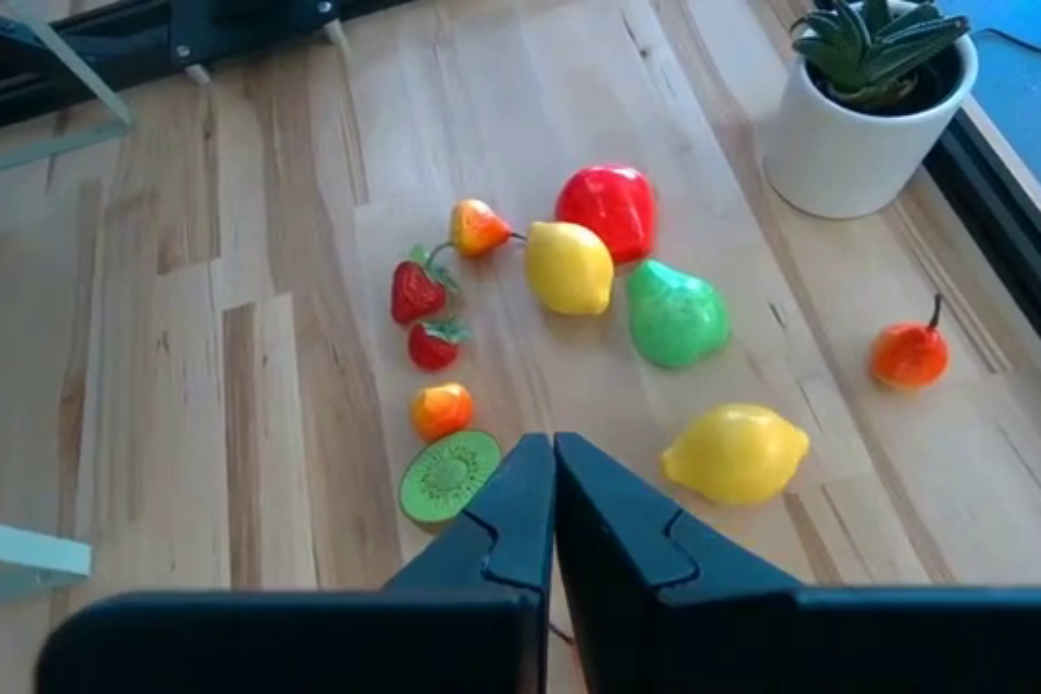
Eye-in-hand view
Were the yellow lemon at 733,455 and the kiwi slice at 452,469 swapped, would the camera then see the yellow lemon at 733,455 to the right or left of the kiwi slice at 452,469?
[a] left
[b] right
a
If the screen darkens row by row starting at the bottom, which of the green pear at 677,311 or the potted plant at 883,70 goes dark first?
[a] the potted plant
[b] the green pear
b
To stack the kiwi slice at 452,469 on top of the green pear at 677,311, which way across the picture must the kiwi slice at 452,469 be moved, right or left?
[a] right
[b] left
a
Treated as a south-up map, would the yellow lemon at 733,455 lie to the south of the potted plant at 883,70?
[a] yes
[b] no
b
